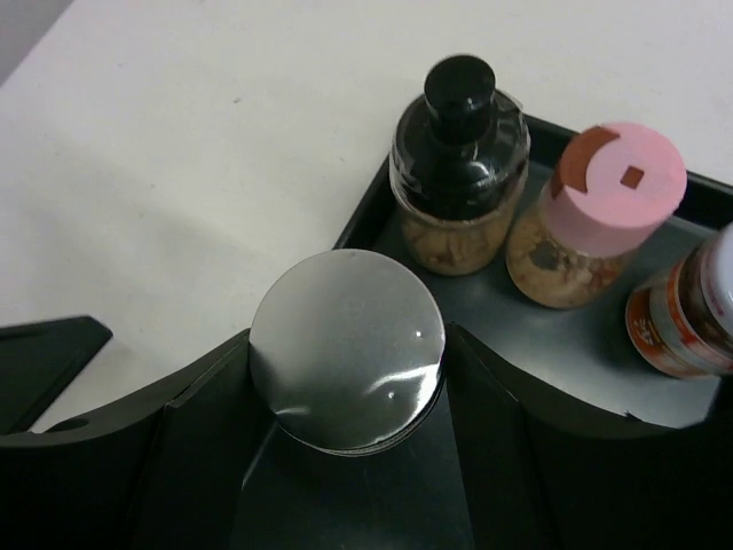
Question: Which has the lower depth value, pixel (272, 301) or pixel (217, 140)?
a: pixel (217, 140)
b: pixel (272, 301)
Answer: b

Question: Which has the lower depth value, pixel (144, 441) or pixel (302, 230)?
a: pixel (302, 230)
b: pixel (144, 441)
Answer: b

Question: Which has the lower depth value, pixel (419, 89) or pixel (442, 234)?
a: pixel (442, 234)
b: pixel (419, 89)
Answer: a

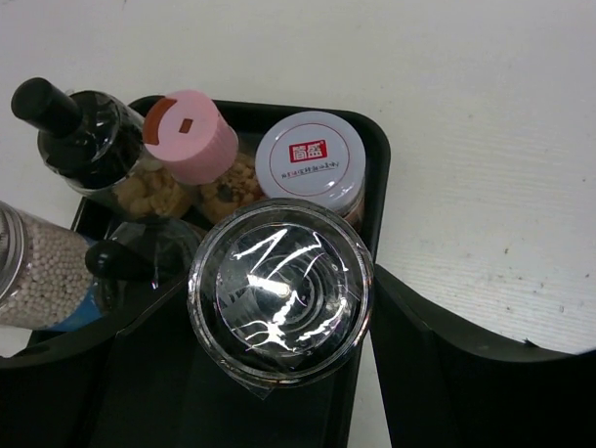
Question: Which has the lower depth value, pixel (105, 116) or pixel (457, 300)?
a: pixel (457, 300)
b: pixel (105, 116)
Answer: b

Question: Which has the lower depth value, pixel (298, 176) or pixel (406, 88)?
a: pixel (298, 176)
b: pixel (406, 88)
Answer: a

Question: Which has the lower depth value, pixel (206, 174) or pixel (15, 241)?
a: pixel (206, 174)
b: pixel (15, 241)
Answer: b

